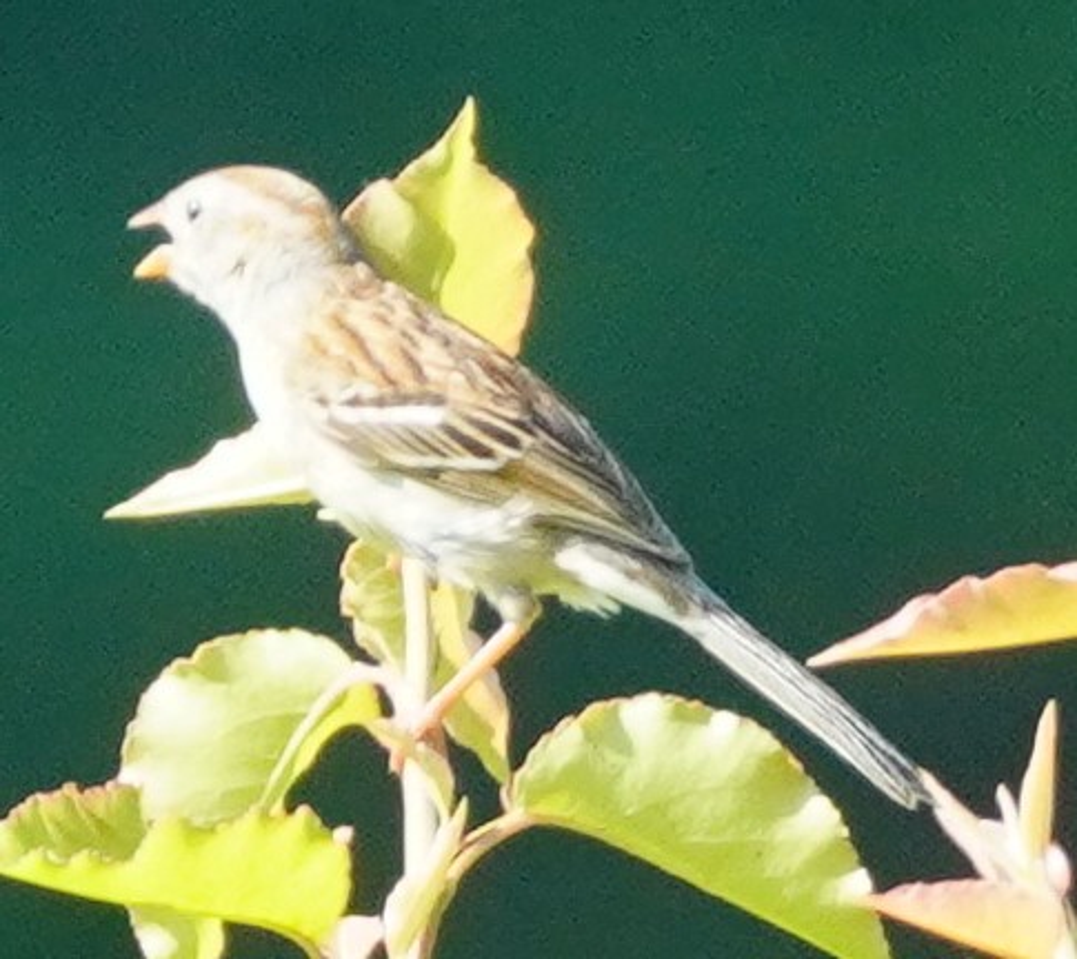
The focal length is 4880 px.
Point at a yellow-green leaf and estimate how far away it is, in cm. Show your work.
Pixel: (454, 236)
Edges: (409, 165), (518, 349)
Size in pixels = √((518 - 409)² + (349 - 165)²) = 214 px
Physical size ≈ 2.6 cm
Distance from the camera = focal length · physical size / size in pixels = 4880 · 2.6 / 214 = 59.3 cm
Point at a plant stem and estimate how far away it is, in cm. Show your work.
Pixel: (416, 700)
Edges: (414, 560), (418, 869)
Size in pixels = √((418 - 414)² + (869 - 560)²) = 309 px
Physical size ≈ 3.5 cm
Distance from the camera = focal length · physical size / size in pixels = 4880 · 3.5 / 309 = 55.3 cm
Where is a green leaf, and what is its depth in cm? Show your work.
Pixel: (240, 722)
Edges: (127, 782), (354, 664)
Size in pixels = √((354 - 127)² + (782 - 664)²) = 256 px
Physical size ≈ 3.0 cm
Distance from the camera = focal length · physical size / size in pixels = 4880 · 3.0 / 256 = 57.2 cm
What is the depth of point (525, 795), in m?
0.540
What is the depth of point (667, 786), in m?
0.541
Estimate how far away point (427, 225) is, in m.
0.590
